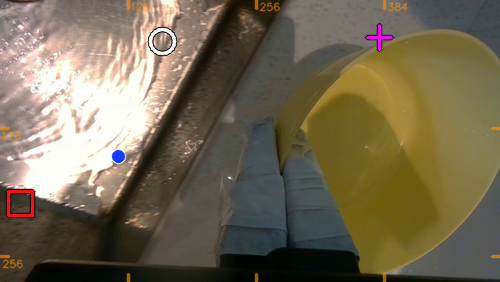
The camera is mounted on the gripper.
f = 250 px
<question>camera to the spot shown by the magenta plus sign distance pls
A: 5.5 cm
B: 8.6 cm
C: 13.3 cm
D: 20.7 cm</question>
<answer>D</answer>
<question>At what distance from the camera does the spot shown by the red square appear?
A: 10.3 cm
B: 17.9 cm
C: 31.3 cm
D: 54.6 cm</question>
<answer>C</answer>
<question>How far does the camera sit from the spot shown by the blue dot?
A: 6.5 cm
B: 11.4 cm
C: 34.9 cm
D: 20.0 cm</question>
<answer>C</answer>
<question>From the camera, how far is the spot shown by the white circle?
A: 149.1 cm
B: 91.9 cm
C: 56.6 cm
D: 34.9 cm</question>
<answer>D</answer>
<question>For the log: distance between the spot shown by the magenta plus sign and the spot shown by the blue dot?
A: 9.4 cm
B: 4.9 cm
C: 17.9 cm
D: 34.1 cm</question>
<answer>D</answer>
